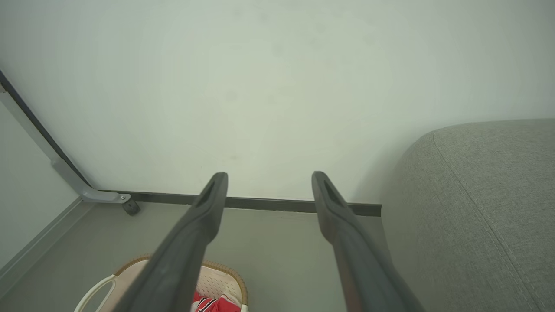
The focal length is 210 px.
Taking depth into account, what's the distance between the surface at [377, 274] and the surface at [347, 219]?
A: 11 millimetres B: 23 millimetres
Answer:
B
What is the depth value of the surface at [425, 86]?
A: 379 millimetres B: 768 millimetres C: 3151 millimetres D: 1556 millimetres
Answer:
A
distance camera the surface at [314, 238]
A: 349 millimetres B: 207 millimetres C: 589 millimetres D: 122 millimetres
Answer:
C
depth of the surface at [377, 274]
A: 61 millimetres B: 32 millimetres
Answer:
A
